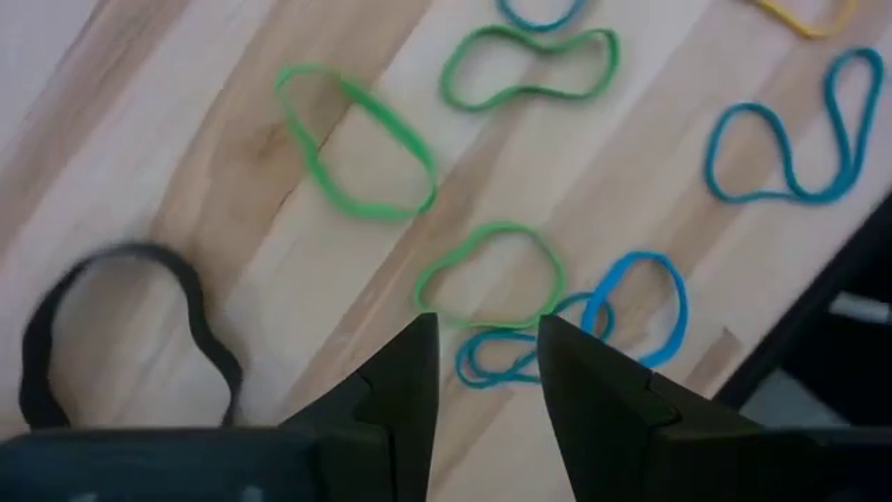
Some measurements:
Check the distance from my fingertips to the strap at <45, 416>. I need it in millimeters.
About 192 mm.

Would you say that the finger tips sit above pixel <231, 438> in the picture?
Yes.

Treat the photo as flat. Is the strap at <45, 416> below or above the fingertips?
Below.

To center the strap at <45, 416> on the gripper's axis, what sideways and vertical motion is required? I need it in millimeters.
Left by 173 mm, then down by 67 mm.

